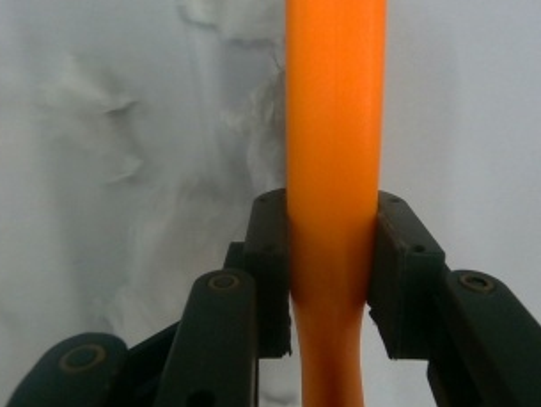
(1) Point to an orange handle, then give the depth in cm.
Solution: 334,166, 8.5 cm
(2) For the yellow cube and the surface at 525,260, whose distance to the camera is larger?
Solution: yellow cube not found
